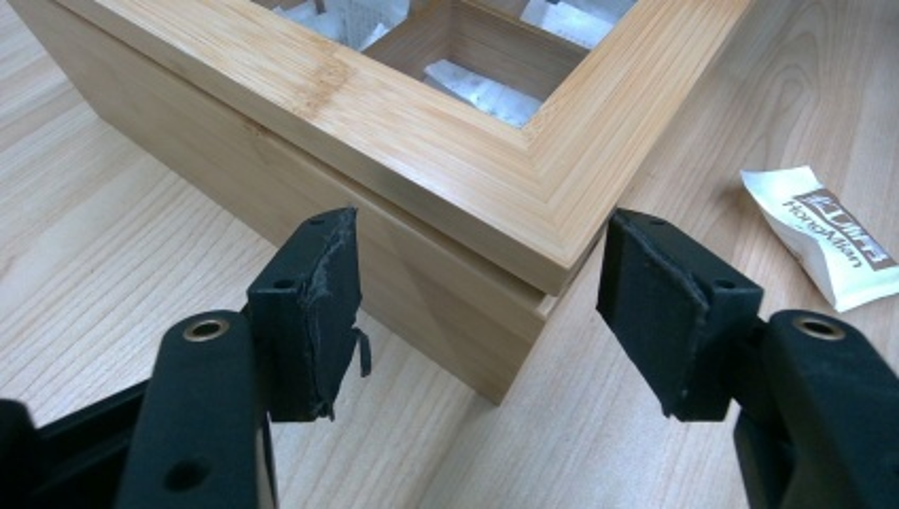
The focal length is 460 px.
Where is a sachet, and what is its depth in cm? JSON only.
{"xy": [832, 240], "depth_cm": 18.1}
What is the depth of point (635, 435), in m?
0.152
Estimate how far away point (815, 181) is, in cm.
20.8
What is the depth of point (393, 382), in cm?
15.8
